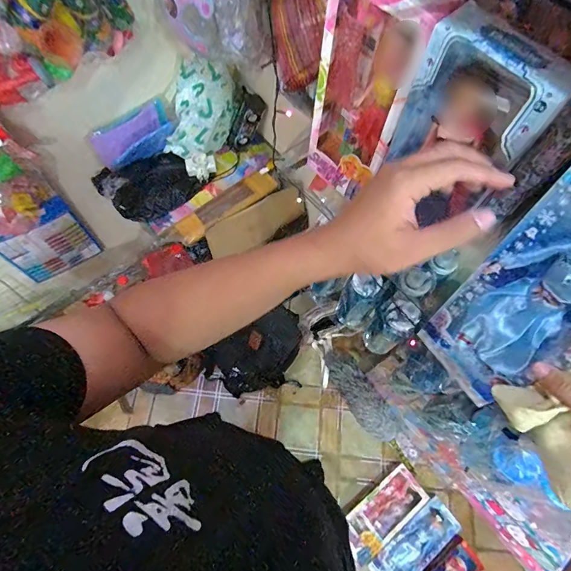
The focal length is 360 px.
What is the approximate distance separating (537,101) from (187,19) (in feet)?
2.239

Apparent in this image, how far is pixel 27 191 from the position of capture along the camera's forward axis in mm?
968

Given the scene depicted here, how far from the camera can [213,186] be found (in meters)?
1.169

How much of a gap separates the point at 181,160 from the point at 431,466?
1.350 meters

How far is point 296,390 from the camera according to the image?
145.8cm

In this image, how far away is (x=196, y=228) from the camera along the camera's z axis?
3.687 feet

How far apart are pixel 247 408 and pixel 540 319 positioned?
4.055 feet

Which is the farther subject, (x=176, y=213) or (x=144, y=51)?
(x=176, y=213)

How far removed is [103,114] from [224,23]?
0.574 m

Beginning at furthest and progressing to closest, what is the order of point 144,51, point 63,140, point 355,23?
point 63,140 → point 144,51 → point 355,23

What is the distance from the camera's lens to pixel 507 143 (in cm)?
34.4

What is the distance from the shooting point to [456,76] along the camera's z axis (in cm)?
39.3

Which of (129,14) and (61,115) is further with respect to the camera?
(61,115)

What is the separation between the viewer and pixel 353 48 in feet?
1.552

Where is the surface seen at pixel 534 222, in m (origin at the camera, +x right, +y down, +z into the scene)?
(0.213, -0.054, 0.310)

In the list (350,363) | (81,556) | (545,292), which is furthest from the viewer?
(350,363)

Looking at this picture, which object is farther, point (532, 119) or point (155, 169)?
point (155, 169)

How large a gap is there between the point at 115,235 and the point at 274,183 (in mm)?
786

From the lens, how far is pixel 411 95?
0.408 m

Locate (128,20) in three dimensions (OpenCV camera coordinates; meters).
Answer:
(-0.340, -0.573, 0.785)

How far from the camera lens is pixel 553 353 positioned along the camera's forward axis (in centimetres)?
36.4

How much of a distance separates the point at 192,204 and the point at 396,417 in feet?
3.444

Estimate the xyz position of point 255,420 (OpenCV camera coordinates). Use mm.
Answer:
(-120, 533, 1431)
